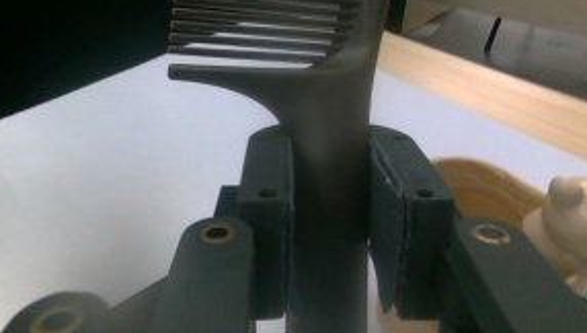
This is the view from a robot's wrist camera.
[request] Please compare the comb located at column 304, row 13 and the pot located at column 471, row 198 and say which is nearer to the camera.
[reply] comb
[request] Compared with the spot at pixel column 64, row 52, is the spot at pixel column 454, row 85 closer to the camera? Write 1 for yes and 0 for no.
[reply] 1
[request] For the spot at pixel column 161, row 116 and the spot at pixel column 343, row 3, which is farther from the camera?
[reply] spot at pixel column 161, row 116
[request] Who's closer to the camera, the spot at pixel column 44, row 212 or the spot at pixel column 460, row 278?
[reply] spot at pixel column 460, row 278
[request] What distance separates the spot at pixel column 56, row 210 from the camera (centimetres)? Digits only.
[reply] 32
